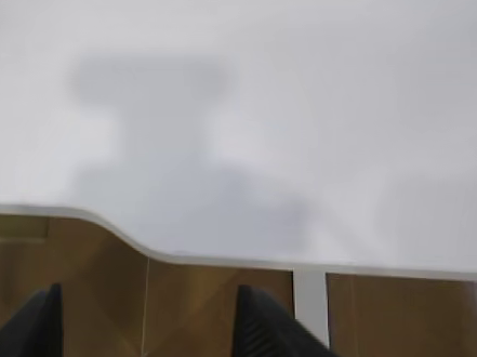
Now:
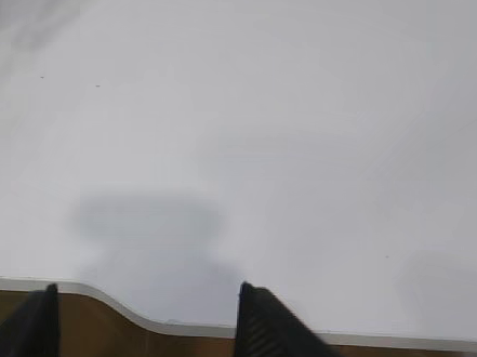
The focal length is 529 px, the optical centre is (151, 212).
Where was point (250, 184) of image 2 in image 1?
[269, 93]
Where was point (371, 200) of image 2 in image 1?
[406, 112]
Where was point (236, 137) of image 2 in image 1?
[255, 35]
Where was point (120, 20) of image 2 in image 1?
out of view
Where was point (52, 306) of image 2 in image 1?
on the gripper
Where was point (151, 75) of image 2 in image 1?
out of view
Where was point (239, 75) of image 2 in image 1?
out of view
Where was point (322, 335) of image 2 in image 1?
[341, 266]
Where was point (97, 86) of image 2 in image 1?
out of view
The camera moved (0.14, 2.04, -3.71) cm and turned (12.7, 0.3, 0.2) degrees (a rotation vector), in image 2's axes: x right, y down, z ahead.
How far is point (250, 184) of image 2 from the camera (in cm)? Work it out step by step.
Same point in image 1: (269, 93)
Lens distortion: small
Without the rotation = (269, 93) rotated by (-12.7, -0.3, -0.2) degrees = (263, 212)
Disparity in y = 212 − 184 = 28 px
Pixels from centre = 212 − 212 = 0 px
Depth = (focal length × move down − pixels from centre × move ahead) / disparity = (529 × 2.04 − 0 × (-3.71)) / 28 = (1079.16 − 0) / 28 = 1079.16 / 28 = 38.5 cm
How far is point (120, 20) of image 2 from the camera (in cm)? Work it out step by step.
Same point in image 1: out of view, so can't triangulate
Depth ≈ 48.7 cm
